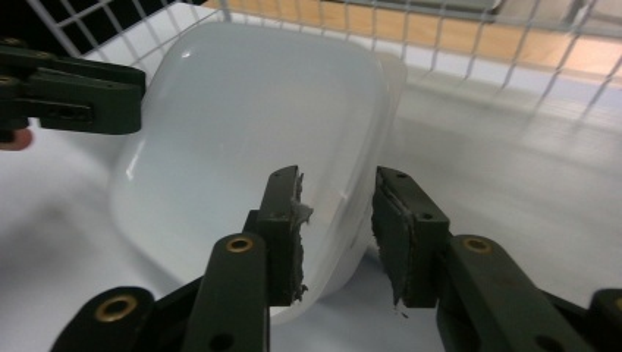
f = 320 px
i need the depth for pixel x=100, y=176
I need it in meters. Estimated at 0.252 meters.
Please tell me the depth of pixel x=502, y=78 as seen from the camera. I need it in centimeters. It's 22.4 centimeters away.
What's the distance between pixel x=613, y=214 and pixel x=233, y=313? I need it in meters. Just about 0.188 meters.
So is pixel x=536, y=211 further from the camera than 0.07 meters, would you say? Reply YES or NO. YES
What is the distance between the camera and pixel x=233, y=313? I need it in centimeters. Depth: 5.0 centimeters.
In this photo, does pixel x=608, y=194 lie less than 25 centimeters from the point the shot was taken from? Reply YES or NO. YES
